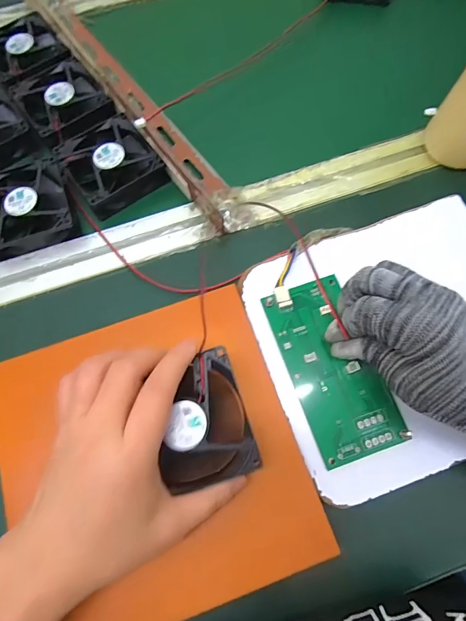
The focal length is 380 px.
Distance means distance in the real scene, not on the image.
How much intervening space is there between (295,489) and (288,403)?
0.058 m

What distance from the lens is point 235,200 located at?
1.148 feet

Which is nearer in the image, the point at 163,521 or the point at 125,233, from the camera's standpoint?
the point at 163,521

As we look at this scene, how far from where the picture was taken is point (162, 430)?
0.210m

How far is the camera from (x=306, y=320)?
0.977ft

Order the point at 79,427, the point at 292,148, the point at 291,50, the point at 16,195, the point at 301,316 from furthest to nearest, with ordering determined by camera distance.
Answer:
1. the point at 292,148
2. the point at 291,50
3. the point at 16,195
4. the point at 301,316
5. the point at 79,427

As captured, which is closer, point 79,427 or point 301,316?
point 79,427

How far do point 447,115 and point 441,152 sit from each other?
33mm

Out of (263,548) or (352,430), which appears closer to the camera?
(263,548)

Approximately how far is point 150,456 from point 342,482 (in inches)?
5.55

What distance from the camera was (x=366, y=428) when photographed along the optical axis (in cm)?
27.1

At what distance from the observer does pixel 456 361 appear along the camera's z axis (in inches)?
8.22

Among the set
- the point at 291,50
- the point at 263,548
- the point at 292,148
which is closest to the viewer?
the point at 263,548

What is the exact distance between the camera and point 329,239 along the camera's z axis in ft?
1.062

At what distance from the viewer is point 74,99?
14.96 inches

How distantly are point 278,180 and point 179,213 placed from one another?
0.333 ft

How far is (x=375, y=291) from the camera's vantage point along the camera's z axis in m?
0.242

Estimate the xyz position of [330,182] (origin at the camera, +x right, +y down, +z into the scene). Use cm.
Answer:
(9.4, -12.3, 36.4)

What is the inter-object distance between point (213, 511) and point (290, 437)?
0.073 meters

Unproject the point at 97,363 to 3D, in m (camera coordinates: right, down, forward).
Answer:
(-0.076, 0.030, 0.213)

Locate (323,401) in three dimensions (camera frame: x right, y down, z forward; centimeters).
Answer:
(6.7, 6.7, 27.9)

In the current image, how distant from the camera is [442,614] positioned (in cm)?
20.5
